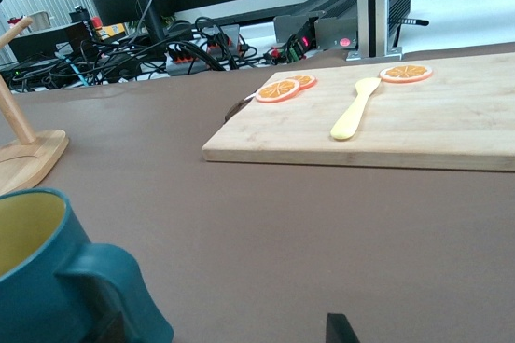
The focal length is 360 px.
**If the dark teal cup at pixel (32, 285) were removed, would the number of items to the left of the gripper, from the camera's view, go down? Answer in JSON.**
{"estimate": "yes"}

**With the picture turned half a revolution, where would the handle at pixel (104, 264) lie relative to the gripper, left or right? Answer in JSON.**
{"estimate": "right"}

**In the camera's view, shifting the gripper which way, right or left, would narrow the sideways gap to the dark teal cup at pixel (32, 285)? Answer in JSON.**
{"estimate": "left"}

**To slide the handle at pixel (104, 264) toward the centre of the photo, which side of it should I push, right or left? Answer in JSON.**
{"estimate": "left"}

